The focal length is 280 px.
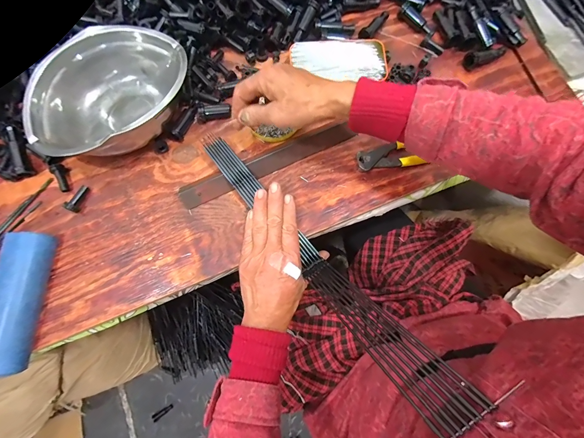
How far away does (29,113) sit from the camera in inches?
14.37

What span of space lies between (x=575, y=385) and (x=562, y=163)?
6.67 inches

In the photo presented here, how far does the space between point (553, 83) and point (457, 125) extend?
0.335 m

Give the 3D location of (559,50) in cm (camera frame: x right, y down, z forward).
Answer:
(44.1, -27.7, 46.3)

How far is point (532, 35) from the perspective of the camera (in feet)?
1.525

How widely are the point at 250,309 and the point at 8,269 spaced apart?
11.60 inches

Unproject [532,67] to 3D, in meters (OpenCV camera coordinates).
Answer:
(0.383, -0.242, 0.449)

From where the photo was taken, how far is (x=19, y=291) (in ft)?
1.120

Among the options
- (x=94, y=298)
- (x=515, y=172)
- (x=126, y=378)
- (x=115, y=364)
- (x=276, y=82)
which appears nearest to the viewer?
(x=515, y=172)

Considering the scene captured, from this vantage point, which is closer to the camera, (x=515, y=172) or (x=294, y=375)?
(x=515, y=172)

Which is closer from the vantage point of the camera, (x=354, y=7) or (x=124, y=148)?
(x=124, y=148)

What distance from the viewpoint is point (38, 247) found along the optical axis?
14.02 inches

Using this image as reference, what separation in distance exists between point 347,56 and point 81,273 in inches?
19.14

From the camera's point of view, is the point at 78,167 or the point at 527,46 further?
the point at 527,46

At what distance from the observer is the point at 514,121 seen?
0.793 feet

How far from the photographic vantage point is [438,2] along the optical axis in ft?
1.549

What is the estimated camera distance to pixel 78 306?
356 mm

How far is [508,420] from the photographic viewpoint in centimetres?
18.6

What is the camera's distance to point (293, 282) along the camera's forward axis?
1.131 feet

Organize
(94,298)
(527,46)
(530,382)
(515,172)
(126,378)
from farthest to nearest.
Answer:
(126,378)
(527,46)
(94,298)
(515,172)
(530,382)

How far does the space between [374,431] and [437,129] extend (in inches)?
14.20

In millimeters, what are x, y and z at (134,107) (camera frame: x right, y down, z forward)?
(-236, -168, 422)

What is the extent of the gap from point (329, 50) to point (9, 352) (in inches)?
22.38
